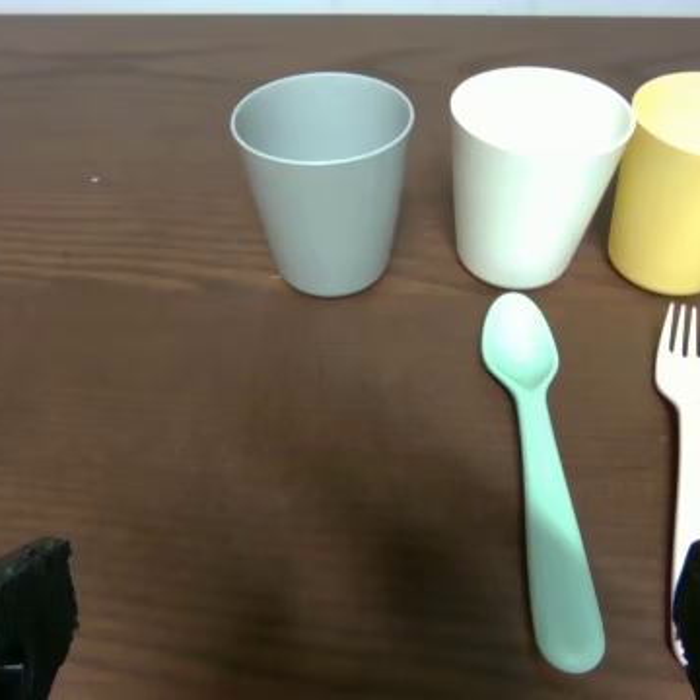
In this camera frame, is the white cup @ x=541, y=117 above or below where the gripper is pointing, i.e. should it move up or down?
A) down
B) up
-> B
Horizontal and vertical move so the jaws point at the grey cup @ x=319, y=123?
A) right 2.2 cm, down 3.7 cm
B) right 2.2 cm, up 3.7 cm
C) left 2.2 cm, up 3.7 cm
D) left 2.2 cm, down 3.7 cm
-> C
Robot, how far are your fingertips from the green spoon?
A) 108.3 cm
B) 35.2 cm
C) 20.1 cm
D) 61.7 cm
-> C
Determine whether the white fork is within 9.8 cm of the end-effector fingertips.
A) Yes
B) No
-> B
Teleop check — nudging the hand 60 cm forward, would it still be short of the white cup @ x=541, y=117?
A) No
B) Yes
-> A
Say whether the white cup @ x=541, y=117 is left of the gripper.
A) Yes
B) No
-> B
